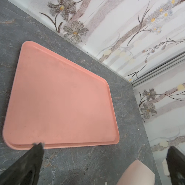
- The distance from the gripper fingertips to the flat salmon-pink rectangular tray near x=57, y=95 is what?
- 0.296m
